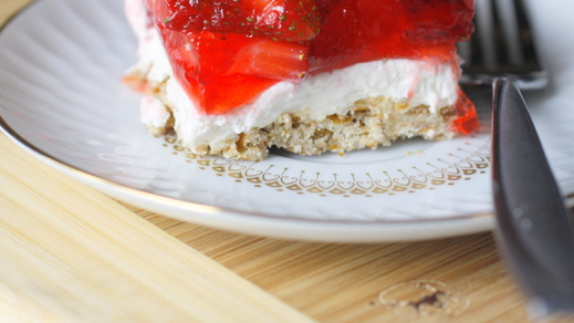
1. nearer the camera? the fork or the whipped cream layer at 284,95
the fork
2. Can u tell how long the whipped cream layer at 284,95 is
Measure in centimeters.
8.8 cm
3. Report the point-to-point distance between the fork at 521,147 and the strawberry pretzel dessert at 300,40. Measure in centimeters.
6.5 cm
